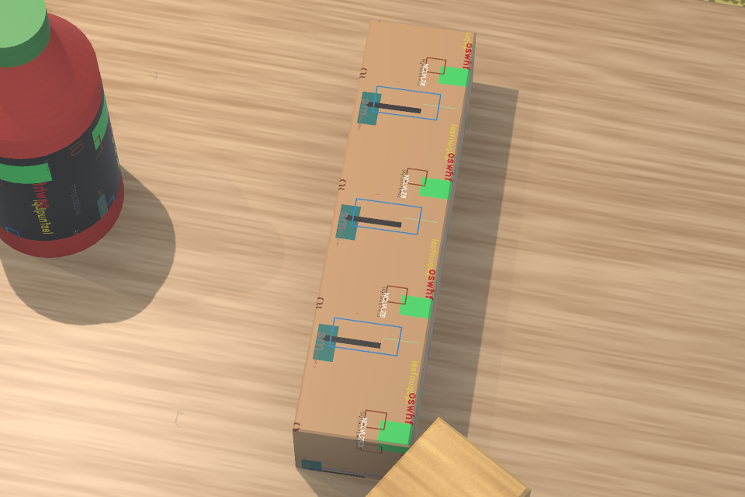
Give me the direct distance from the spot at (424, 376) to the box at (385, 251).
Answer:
5.3 centimeters
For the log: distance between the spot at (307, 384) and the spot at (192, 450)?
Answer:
6.1 centimeters
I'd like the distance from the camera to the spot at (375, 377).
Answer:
81.1 centimeters
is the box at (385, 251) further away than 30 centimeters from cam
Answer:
yes
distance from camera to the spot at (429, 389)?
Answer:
85.1 centimeters
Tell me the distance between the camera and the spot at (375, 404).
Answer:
80.6 centimeters
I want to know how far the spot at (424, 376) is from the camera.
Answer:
84.8 centimeters
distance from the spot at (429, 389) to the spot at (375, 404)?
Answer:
5.0 centimeters
